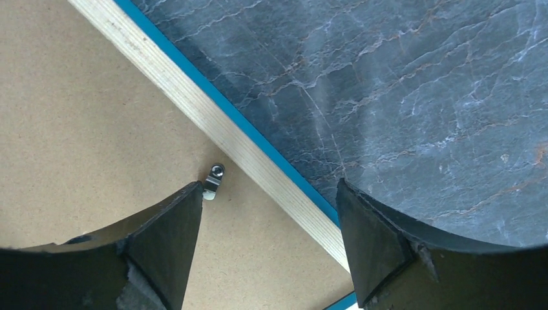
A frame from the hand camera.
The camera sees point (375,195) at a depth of 16.1 cm.
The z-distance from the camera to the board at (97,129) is 14.7 cm.
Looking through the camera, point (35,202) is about 16.5 cm away.
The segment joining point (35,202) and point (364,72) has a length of 20.2 cm.
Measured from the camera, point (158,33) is 12.8 cm away.
